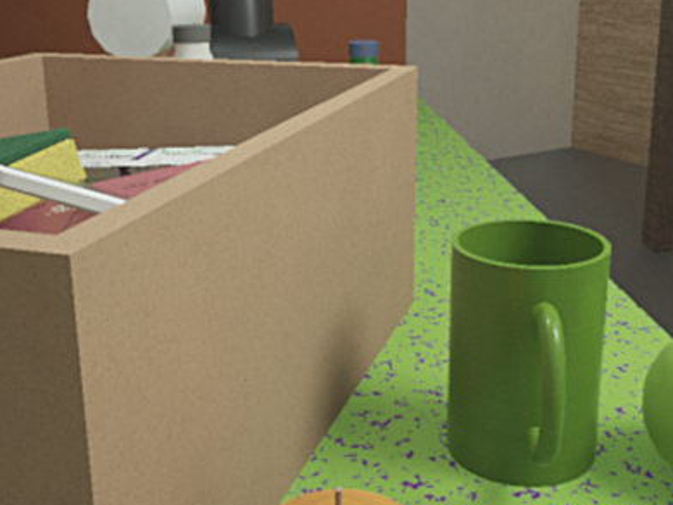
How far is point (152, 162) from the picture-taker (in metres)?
0.524

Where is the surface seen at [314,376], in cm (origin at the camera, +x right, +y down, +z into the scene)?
(-1.1, 6.2, 46.6)

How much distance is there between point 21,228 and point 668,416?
1.071ft

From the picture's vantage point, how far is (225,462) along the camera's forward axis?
370 millimetres

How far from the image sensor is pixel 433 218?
0.861 m

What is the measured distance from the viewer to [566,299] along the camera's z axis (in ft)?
1.356

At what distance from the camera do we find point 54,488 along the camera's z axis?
28.3cm

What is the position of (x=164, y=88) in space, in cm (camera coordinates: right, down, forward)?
(-12.4, -11.9, 66.2)

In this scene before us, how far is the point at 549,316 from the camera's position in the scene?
0.396m

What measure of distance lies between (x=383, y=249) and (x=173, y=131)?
0.199m

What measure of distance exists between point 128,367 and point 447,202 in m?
0.650

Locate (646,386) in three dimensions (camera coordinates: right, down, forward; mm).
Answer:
(149, 64, 441)

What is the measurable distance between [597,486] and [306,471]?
141 mm

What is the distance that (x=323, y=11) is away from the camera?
165.4 cm

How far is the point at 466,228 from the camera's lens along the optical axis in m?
0.464

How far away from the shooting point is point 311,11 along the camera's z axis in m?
1.652
